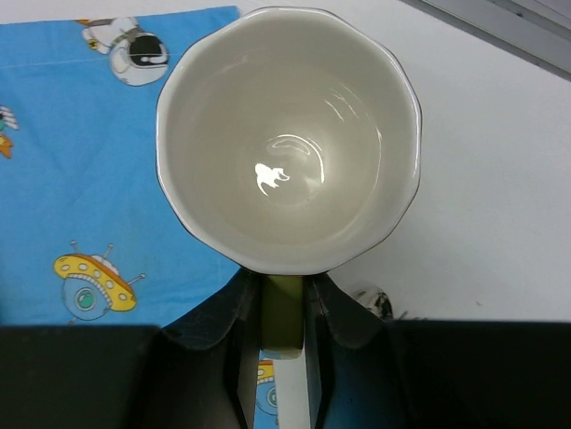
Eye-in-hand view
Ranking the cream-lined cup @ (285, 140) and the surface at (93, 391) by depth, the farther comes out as the cream-lined cup @ (285, 140).
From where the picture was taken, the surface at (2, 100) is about 23 centimetres away.
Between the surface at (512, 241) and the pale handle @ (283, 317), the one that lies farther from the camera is the surface at (512, 241).
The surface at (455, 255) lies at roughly 25 centimetres from the camera.
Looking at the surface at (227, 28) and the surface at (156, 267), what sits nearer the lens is the surface at (227, 28).
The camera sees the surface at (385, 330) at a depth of 3 centimetres.
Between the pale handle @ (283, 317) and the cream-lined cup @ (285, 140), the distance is 6 centimetres.
